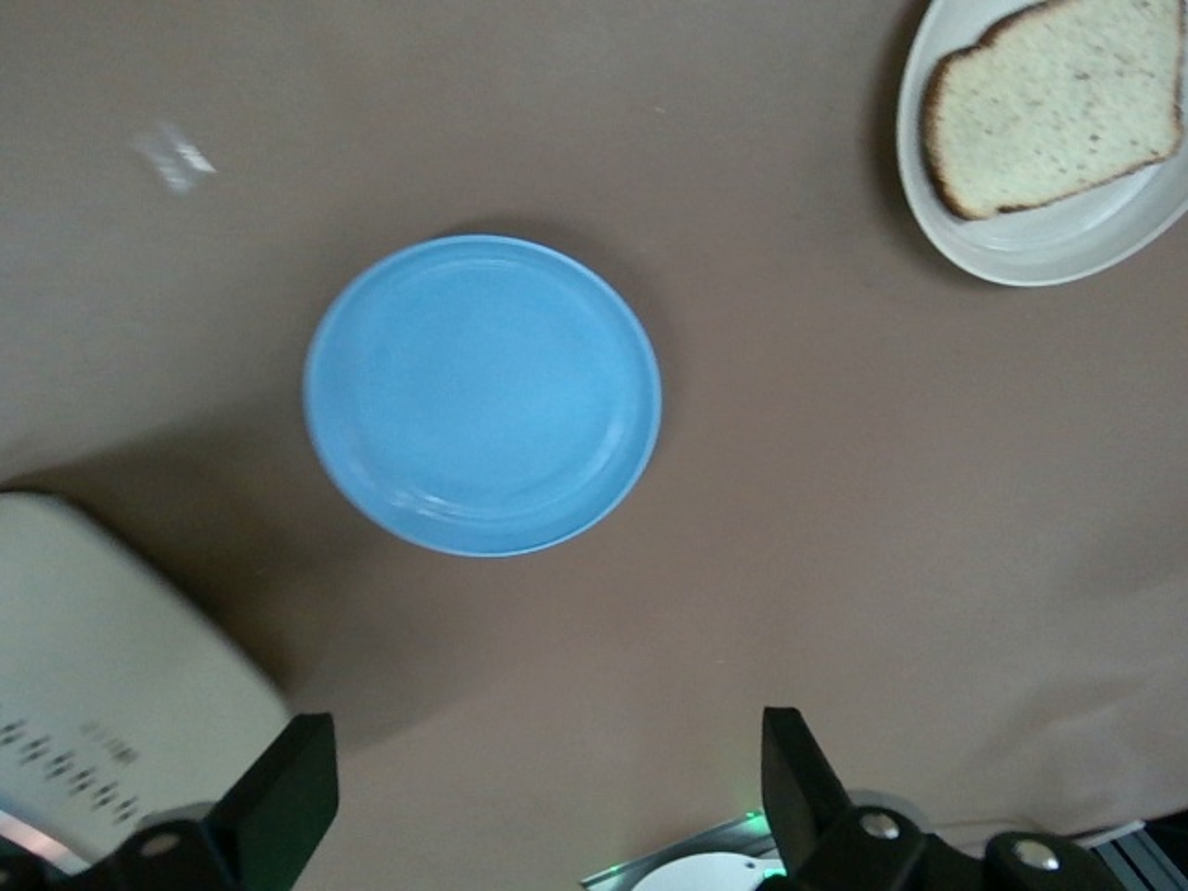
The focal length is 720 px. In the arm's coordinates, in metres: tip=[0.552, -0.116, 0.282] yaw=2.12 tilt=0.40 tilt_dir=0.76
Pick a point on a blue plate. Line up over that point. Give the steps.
Blue plate: at (485, 379)
Where the gripper would land: (536, 340)
Gap right in the image: about -0.031 m
Gap up in the image: about -0.022 m
Image right, in the arm's axes = (cos(yaw), sin(yaw)) = (cos(2.12), sin(2.12)) = (-0.522, 0.853)
Image up, in the arm's axes = (-sin(yaw), cos(yaw)) = (-0.853, -0.522)
Move = gap right * image right + gap up * image up = -0.031 * (-0.522, 0.853) + (-0.022) * (-0.853, -0.522) = (0.035, -0.015) m
New position = tip + move = (0.552, -0.116) + (0.035, -0.015) = (0.587, -0.131) m
Length of the move = sqrt(0.035^2 + (-0.015)^2) = 0.038 m
Lined up to begin with (within 0.02 m)? 0.038 >= 0.02, so no
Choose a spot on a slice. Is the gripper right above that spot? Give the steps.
Slice: at (1049, 110)
Where the gripper would land: (536, 340)
Gap right in the image: about 0.278 m
Gap up in the image: about 0.116 m
Image right, in the arm's axes = (cos(yaw), sin(yaw)) = (cos(2.12), sin(2.12)) = (-0.522, 0.853)
Image up, in the arm's axes = (-sin(yaw), cos(yaw)) = (-0.853, -0.522)
Move = gap right * image right + gap up * image up = 0.278 * (-0.522, 0.853) + 0.116 * (-0.853, -0.522) = (-0.244, 0.177) m
New position = tip + move = (0.552, -0.116) + (-0.244, 0.177) = (0.308, 0.061) m
Length of the move = sqrt((-0.244)^2 + 0.177^2) = 0.301 m
Lined up (within 0.02 m)? 0.301 >= 0.02, so no
